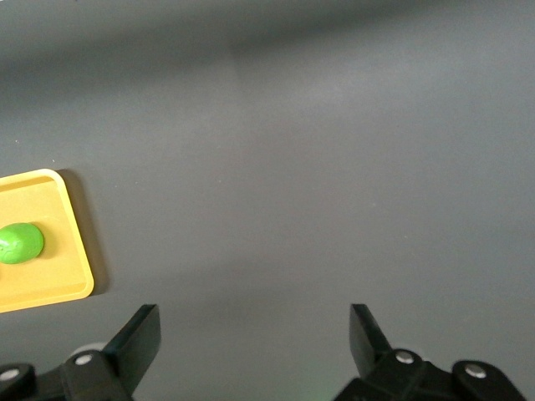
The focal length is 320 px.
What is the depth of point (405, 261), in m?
0.609
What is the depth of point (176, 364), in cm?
67.6
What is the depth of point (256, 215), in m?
0.613
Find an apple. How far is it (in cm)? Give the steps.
Position in the image: (21, 242)
Edge pixels: (22, 223), (22, 262)
Span in pixels = 262 - 223 = 39 px
True span ~ 7.4 cm
Depth = focal length * true span / span in pixels = 320 * 7.4 / 39 = 60.7 cm
